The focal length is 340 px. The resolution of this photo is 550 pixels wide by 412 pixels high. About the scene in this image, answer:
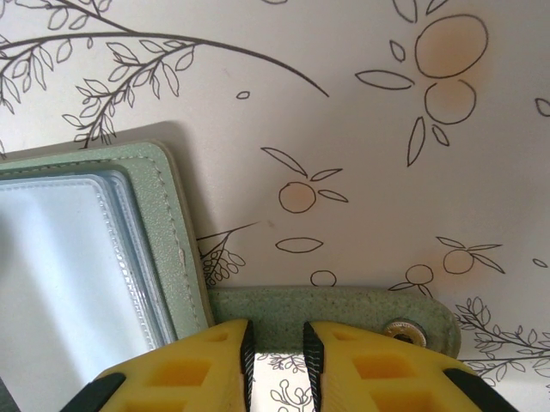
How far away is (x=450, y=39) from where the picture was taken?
6.2cm

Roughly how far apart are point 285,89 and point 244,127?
12 mm

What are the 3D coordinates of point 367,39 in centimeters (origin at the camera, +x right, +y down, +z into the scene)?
(1.7, -3.2, 6.5)

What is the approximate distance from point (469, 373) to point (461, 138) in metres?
0.045

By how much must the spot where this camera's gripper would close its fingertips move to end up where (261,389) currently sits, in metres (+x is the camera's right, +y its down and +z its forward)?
(-0.006, 0.021, 0.010)

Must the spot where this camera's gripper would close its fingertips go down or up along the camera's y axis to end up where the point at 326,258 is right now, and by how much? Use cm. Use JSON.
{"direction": "up", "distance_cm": 2.2}

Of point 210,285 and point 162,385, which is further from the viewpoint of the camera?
point 210,285

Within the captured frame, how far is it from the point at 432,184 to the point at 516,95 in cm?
2.2

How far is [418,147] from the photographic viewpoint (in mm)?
70

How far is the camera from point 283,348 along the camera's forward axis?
0.305ft

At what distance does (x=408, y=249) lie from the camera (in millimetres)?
79

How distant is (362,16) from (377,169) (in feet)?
0.100

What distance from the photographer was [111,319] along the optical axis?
0.315 ft

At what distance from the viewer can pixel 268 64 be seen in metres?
0.069

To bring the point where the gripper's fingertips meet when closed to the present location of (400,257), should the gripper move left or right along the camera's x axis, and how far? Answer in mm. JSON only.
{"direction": "right", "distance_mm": 28}

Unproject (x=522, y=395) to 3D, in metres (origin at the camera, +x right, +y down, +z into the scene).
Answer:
(0.065, 0.050, 0.088)

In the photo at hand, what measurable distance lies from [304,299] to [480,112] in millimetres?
58

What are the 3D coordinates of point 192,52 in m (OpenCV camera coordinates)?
(-0.018, -0.033, 0.071)

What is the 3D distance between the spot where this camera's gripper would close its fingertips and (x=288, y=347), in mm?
4

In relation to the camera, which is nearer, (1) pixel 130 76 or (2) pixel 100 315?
(1) pixel 130 76

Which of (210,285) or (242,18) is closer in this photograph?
(242,18)

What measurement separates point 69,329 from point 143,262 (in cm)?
3.9

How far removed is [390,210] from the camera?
0.076m

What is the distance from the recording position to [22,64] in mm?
78

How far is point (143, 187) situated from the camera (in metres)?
0.082
